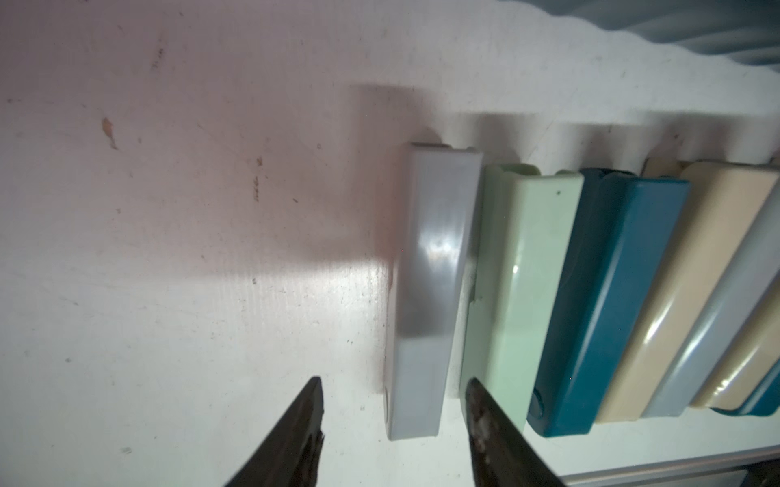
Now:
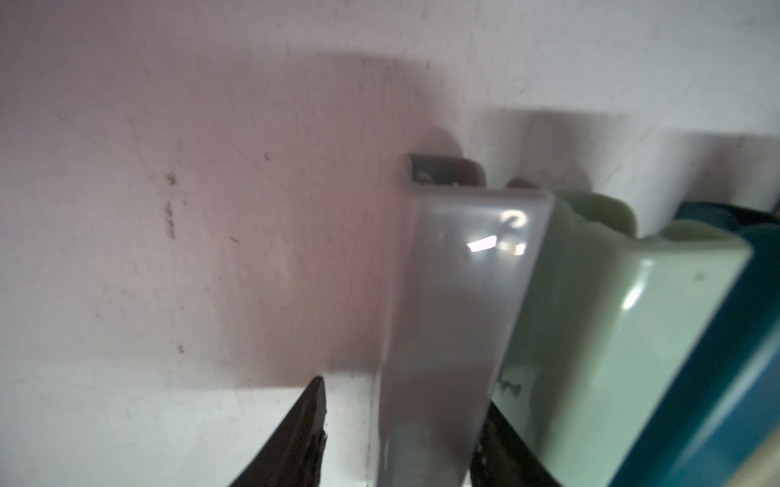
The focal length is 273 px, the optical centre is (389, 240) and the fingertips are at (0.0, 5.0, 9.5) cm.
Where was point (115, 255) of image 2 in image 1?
[219, 212]
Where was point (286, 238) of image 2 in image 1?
[328, 199]
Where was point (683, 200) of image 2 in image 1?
[580, 167]
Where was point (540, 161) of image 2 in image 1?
[486, 144]
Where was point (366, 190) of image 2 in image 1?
[379, 166]
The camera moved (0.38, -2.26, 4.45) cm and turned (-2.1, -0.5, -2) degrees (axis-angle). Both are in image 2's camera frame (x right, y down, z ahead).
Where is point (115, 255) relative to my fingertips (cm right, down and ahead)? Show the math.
Same point in image 1: (219, 212)
Lens distortion: small
With the camera's turn undone = (219, 212) rotated by (2.1, 0.5, 2) degrees = (223, 196)
Shift in x = 223 − 115 = 108 px
Pixels from centre = 223 − 389 = -166 px
Depth = (focal length × move right − pixels from centre × move ahead) / shift = (273 × 0.38 − (-166) × 4.45) / 108 = (103.74 − (-738.7)) / 108 = 842.44 / 108 = 7.8 cm
Right of the camera = (x − centre x) × depth / focal length = (115 − 389) × 7.8 / 273 = -7.8 cm
Down from the camera = (y − centre y) × depth / focal length = (255 − 240) × 7.8 / 273 = 0.4 cm
Offset = (right, down, depth) − fingertips = (-7.8, 0.4, 7.8) − (0.0, 5.0, 9.5) = (-7.8, -4.6, -1.7) cm
Would the fingertips close on that exact spot? no
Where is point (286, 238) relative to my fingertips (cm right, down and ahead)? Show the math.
Same point in image 1: (328, 199)
Lens distortion: small
With the camera's turn undone = (328, 199) rotated by (2.1, 0.5, 2) degrees = (332, 187)
Shift in y = 187 − 238 = -51 px
Pixels from centre = 187 − 240 = -53 px
Depth = (focal length × move down − pixels from centre × move ahead) / shift = (273 × (-2.26) − (-53) × 4.45) / (-51) = (-616.98 − (-235.85)) / (-51) = -381.13 / (-51) = 7.5 cm
Right of the camera = (x − centre x) × depth / focal length = (286 − 389) × 7.5 / 273 = -2.8 cm
Down from the camera = (y − centre y) × depth / focal length = (238 − 240) × 7.5 / 273 = -0.1 cm
Offset = (right, down, depth) − fingertips = (-2.8, -0.1, 7.5) − (0.0, 5.0, 9.5) = (-2.8, -5.1, -2.0) cm
Would the fingertips close on that exact spot? no
